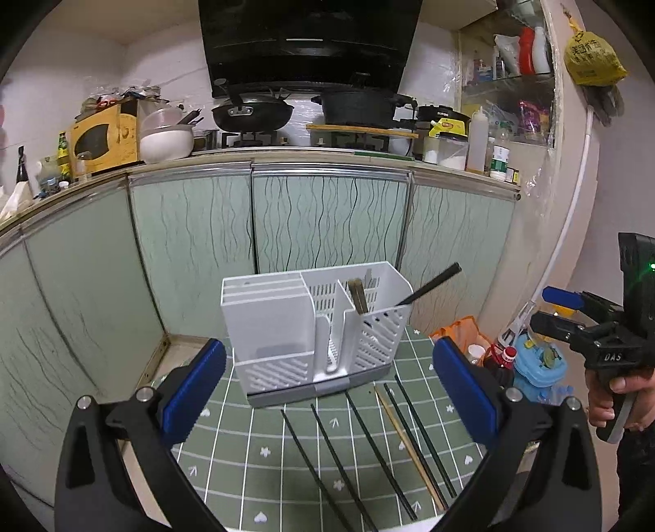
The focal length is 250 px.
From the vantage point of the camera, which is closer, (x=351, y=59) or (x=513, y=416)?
(x=513, y=416)

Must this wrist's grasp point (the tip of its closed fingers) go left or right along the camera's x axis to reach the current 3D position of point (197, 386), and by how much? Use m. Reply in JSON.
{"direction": "left", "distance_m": 0.049}

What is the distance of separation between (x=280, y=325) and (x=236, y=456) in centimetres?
20.0

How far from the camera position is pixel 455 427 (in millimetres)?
306

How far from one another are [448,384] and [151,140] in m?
0.862

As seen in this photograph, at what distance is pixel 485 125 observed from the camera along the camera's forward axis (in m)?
0.632

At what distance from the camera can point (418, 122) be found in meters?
0.919

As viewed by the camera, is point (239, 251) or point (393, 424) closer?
point (393, 424)

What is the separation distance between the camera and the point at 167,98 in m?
0.904

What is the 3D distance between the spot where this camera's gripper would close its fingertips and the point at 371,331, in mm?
205

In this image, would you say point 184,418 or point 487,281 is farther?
point 487,281

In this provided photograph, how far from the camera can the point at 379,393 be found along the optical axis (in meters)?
0.369

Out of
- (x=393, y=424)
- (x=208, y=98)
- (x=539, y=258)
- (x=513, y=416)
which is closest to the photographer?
(x=513, y=416)

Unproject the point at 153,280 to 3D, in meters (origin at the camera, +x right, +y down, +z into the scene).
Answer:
(-0.653, 0.033, 0.779)

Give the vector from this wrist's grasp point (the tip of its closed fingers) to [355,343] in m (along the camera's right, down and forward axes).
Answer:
(0.037, 0.059, 0.193)

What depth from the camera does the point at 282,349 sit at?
311 mm

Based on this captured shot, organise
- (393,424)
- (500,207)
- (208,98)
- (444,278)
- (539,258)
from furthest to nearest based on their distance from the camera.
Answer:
1. (208,98)
2. (500,207)
3. (539,258)
4. (393,424)
5. (444,278)

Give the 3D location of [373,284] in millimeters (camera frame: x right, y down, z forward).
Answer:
(70, 19, 387)

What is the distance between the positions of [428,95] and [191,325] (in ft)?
5.108

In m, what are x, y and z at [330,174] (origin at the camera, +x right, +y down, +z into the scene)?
(0.005, -0.267, 0.656)

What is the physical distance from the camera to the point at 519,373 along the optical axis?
652mm

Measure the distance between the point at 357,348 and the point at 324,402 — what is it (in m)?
0.112

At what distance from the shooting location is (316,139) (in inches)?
36.17

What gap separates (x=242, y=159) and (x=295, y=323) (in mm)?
533

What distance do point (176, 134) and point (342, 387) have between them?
0.792 metres

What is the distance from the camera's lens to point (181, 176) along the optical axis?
0.620 metres

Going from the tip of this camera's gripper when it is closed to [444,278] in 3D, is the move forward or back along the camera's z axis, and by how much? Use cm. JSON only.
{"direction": "forward", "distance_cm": 14.9}
